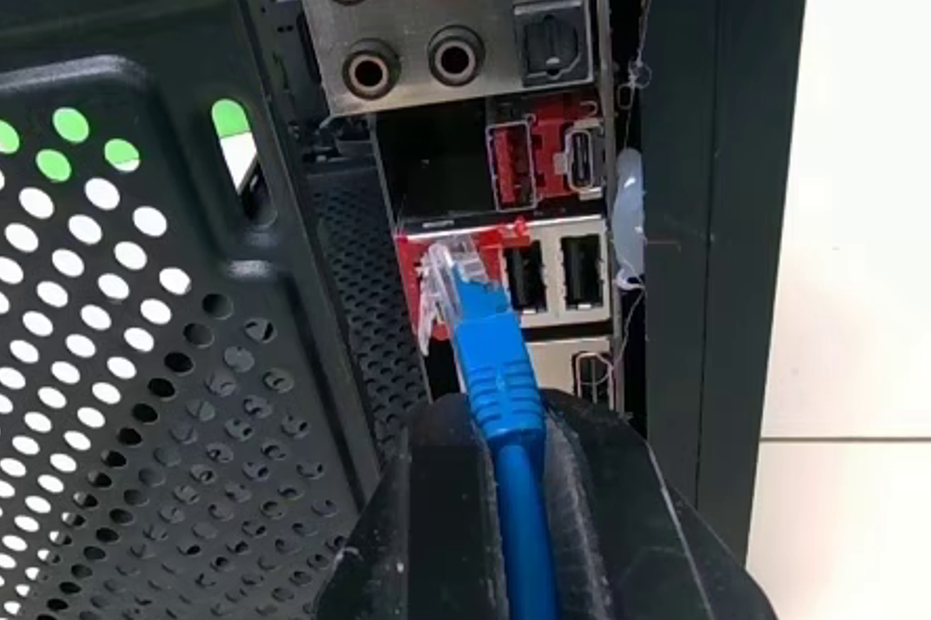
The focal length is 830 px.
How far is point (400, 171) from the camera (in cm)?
12.9
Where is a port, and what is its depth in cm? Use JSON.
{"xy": [524, 265], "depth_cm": 12.7}
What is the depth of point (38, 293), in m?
0.130
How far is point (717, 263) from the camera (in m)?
0.121
